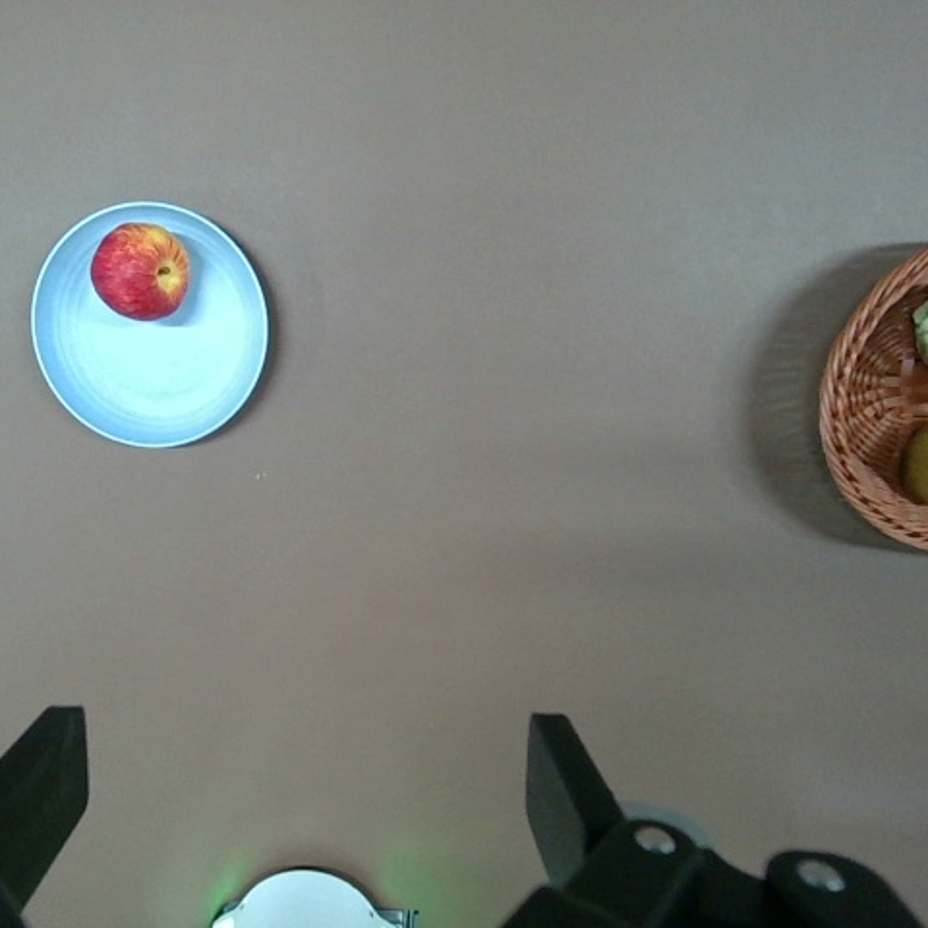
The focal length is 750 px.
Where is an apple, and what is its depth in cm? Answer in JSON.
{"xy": [140, 267], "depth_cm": 56.7}
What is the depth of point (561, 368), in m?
0.62
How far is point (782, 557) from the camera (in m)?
0.64
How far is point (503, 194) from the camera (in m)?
0.60
